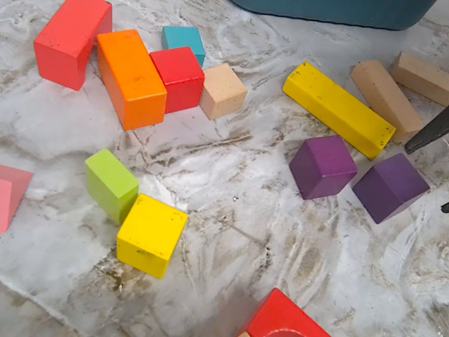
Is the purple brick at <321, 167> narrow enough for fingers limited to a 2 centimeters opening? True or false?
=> False.
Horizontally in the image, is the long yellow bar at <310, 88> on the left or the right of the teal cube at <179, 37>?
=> Right.
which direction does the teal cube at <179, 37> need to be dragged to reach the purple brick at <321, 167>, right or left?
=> Right.
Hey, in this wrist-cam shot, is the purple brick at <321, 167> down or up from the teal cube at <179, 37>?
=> Down.
